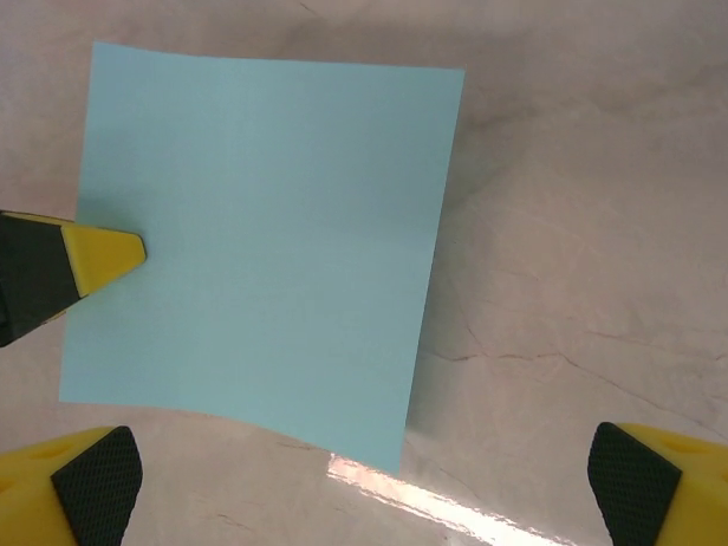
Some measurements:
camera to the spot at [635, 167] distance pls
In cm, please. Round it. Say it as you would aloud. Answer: Twenty-one centimetres.
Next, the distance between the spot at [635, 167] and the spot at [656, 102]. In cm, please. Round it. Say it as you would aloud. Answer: Three centimetres.
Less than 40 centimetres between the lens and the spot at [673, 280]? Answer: Yes.
